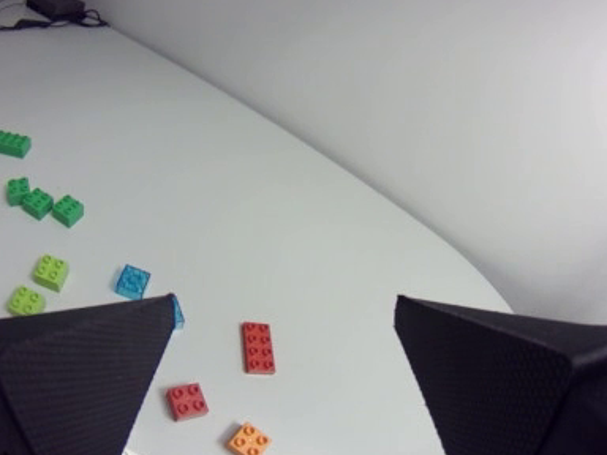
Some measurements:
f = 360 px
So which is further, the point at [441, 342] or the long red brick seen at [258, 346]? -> The long red brick seen at [258, 346].
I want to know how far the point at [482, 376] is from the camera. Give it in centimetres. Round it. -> Approximately 7 cm.
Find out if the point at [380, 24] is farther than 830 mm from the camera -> No.
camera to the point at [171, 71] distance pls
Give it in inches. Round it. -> Approximately 31 in.
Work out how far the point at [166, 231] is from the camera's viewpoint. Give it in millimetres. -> Approximately 458 mm.
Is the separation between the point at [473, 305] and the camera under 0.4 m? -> No.
